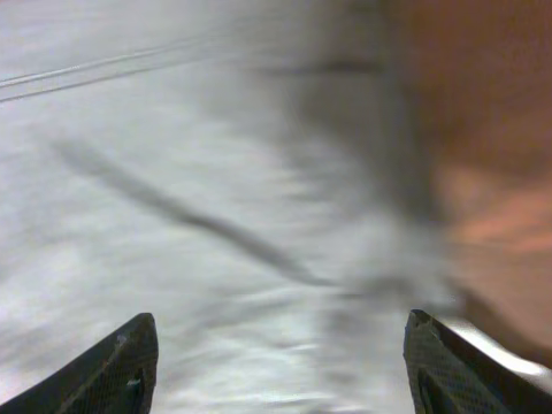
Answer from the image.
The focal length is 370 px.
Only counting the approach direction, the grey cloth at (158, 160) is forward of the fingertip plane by 4.7 inches.
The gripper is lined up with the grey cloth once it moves 2.5 inches to the left and 0.4 inches up.
